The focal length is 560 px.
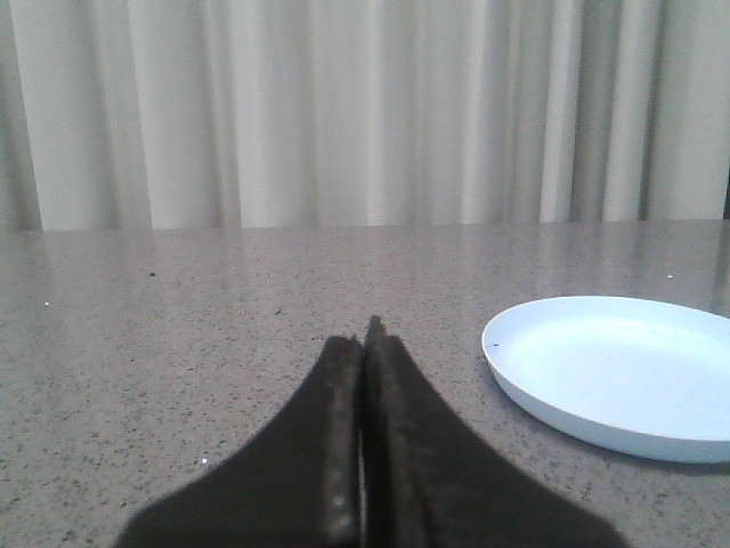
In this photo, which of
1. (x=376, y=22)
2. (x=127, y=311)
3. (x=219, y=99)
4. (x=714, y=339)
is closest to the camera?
(x=714, y=339)

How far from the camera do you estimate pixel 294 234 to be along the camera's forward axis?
28.93 inches

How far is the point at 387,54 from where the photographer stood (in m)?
0.708

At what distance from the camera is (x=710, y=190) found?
2.470 feet

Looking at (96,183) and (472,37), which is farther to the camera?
(96,183)

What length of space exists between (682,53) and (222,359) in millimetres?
681

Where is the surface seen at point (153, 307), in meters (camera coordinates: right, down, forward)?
(-0.185, 0.051, 0.490)

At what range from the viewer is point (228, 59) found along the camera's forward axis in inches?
28.38

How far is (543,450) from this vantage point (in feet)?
0.933

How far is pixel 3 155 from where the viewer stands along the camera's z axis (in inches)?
29.73

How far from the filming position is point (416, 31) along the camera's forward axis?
0.713 meters

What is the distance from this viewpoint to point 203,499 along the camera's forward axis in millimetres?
62

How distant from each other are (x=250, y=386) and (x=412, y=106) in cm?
48.9

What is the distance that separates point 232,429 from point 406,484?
25.9 centimetres

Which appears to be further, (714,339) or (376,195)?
(376,195)

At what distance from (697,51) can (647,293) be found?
1.303 feet

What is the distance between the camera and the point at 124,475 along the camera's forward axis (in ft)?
0.897

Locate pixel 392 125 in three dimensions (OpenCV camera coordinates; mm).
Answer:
(35, -162, 735)

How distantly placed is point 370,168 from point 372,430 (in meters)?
0.663

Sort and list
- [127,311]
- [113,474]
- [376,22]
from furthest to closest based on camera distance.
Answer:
1. [376,22]
2. [127,311]
3. [113,474]

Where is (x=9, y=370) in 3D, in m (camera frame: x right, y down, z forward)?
(-0.242, 0.083, 0.383)

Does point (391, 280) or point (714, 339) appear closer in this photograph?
point (714, 339)

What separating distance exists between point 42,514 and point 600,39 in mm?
748
